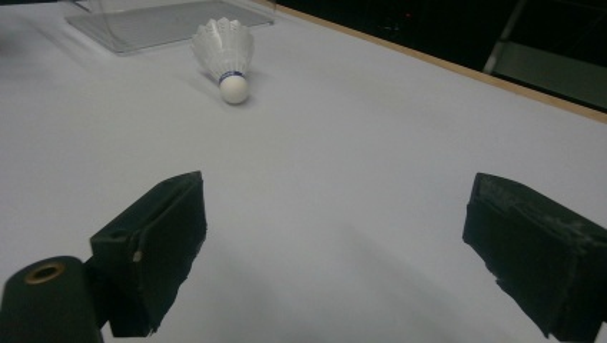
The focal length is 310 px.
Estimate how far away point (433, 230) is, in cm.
19.8
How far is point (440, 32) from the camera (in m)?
1.578
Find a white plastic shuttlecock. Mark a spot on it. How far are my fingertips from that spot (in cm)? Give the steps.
Where the fingertips would meet: pixel (327, 189), depth: about 11.2 cm
White plastic shuttlecock: pixel (222, 39), depth: about 29.2 cm
Ahead = object depth - fingertip depth = 29.2 - 11.2 = 18.0 cm
Right of the fingertips: about -8.4 cm
Down from the fingertips: about -13.1 cm
Straight-line distance = sqrt(ahead^2 + right^2 + down^2) = sqrt(18.0^2 + (-8.4)^2 + (-13.1)^2) = 23.8 cm
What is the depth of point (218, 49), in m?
0.290
